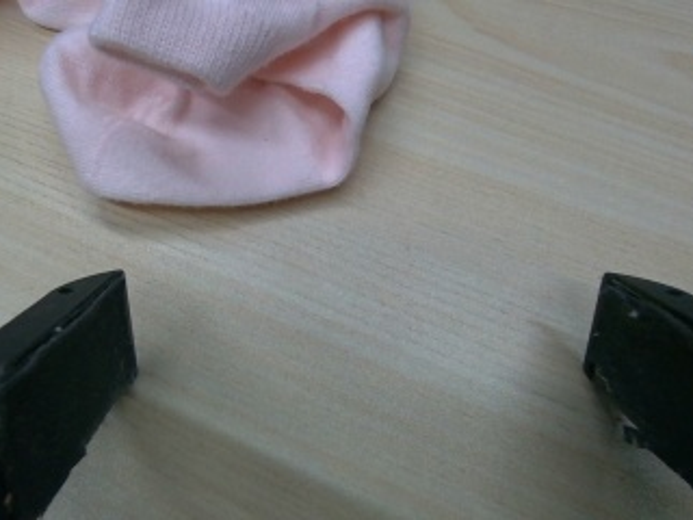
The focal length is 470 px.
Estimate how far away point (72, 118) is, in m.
0.113
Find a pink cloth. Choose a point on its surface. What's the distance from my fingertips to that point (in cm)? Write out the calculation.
Where the fingertips would meet: pixel (354, 287), depth ≈ 11.2 cm
Pink cloth: pixel (250, 139), depth ≈ 11.5 cm
Forward = object depth - fingertip depth = 11.5 - 11.2 = 0.3 cm
Right of the fingertips ≈ -2.5 cm
Down from the fingertips ≈ -3.6 cm
Distance = sqrt(forward^2 + right^2 + down^2) = sqrt(0.3^2 + (-2.5)^2 + (-3.6)^2) = 4.4 cm
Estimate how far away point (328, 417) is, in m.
0.093
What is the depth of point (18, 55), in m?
0.140
